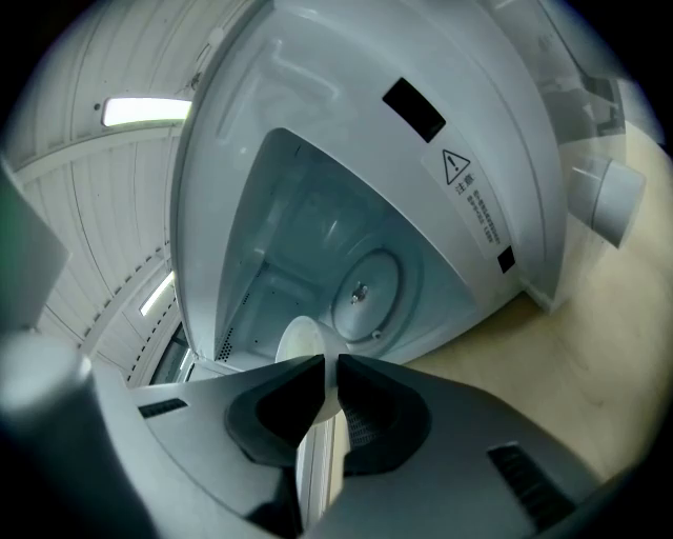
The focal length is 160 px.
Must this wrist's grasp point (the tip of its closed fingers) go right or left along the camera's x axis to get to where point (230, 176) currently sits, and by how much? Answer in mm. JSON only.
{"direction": "left", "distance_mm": 34}

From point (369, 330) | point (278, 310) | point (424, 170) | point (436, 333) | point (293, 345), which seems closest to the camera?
point (424, 170)

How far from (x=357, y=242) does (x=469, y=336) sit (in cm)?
28.4

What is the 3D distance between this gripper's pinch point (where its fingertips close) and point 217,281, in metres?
0.084

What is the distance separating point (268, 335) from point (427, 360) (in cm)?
26.9

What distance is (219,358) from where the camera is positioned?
202 mm

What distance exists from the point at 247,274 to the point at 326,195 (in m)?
0.224

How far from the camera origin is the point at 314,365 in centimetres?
9.2

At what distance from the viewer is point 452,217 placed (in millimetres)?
65

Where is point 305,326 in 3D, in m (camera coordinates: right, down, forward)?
(-0.028, 0.051, 0.156)

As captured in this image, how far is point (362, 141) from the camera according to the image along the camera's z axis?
0.156 feet

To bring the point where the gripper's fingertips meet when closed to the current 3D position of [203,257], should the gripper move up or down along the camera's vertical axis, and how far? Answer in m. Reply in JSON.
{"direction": "up", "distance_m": 0.064}

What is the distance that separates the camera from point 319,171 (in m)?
0.267

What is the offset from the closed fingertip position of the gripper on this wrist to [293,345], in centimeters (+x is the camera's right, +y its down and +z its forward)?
(-3.6, 2.4, 5.8)

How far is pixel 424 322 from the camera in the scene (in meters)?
0.154

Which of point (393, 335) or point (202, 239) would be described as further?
point (393, 335)

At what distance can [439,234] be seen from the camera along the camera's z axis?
7.2 centimetres

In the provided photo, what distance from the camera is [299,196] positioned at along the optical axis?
301mm

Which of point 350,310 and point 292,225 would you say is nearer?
point 350,310

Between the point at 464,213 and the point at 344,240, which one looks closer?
the point at 464,213

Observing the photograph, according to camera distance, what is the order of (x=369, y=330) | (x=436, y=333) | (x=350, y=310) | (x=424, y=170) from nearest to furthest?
(x=424, y=170) → (x=436, y=333) → (x=369, y=330) → (x=350, y=310)

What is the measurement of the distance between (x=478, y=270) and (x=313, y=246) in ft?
1.113

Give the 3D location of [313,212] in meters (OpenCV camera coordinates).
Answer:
(-0.041, -0.138, 0.329)

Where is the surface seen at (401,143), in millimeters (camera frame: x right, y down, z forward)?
(25, -49, 47)

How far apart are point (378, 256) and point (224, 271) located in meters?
0.248

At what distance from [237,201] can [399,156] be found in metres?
0.068

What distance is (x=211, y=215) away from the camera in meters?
0.061
